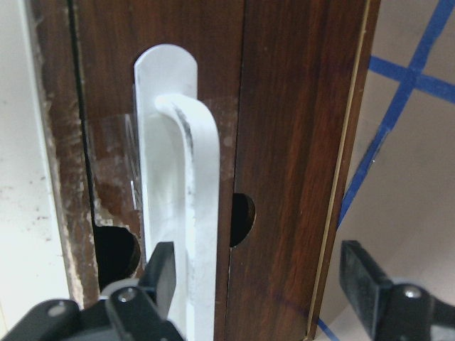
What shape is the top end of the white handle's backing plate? Rounded
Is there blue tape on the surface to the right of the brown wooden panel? Yes, strips of blue tape run across that surface.
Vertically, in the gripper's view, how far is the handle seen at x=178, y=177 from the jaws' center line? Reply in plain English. Move 0.03m up.
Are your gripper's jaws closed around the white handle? No, they aren't.
